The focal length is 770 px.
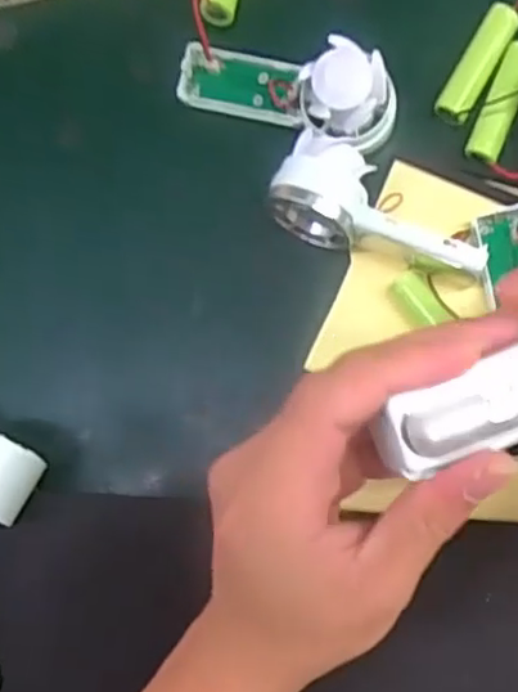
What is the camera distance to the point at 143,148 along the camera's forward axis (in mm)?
369

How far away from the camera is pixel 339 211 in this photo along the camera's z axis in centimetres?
32.0

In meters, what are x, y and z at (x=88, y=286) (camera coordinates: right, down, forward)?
(-0.074, -0.024, 0.371)

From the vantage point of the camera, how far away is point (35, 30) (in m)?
0.393

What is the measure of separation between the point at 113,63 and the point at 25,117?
47mm

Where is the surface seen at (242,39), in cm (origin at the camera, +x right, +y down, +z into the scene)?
(-0.4, -13.1, 36.5)

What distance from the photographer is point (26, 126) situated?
1.254 feet

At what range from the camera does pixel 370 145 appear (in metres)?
0.336

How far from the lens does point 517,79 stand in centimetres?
33.3

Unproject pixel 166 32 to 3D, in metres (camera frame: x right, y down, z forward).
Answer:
(-0.037, -0.134, 0.372)

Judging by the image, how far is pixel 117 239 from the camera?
36.9 centimetres

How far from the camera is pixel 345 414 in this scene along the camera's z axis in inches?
8.05

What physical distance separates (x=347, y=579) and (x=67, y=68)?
0.272 meters

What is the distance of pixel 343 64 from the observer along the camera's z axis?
32.4cm
